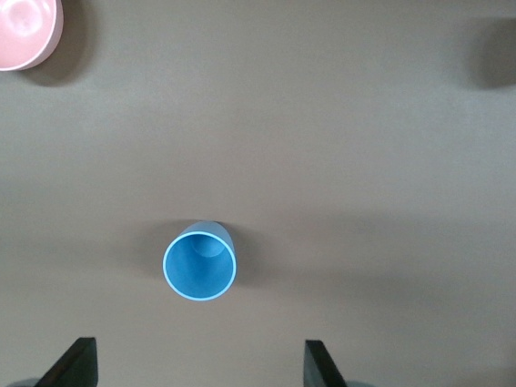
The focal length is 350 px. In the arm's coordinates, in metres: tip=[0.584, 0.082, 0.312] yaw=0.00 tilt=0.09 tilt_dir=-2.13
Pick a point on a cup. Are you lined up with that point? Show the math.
Cup: at (199, 264)
Spot straight below the gripper: (228, 218)
Gap right in the image ≈ -0.038 m
Gap up in the image ≈ -0.056 m
Image right, in the arm's axes = (cos(yaw), sin(yaw)) = (cos(0.00), sin(0.00)) = (1.000, 0.000)
Image up, in the arm's axes = (-sin(yaw), cos(yaw)) = (0.000, 1.000)
Move = gap right × image right + gap up × image up = -0.038 × (1.000, 0.000) + (-0.056) × (0.000, 1.000) = (-0.038, -0.056) m
New position = tip + move = (0.584, 0.082) + (-0.038, -0.056) = (0.546, 0.026) m
Length of the move = √((-0.038)² + (-0.056)²) = 0.068 m
Lined up (within 0.02 m)? 0.068 ≥ 0.02, so no
